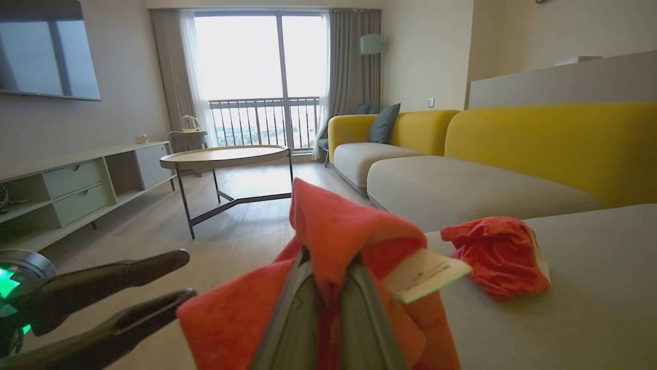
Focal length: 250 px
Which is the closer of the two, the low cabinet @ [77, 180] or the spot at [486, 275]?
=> the spot at [486, 275]
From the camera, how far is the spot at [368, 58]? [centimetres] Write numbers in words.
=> three hundred sixty centimetres
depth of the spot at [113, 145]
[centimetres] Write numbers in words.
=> two hundred thirteen centimetres
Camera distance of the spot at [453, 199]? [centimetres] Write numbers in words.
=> ninety-one centimetres
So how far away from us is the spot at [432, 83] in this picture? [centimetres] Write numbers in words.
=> two hundred fifty-one centimetres
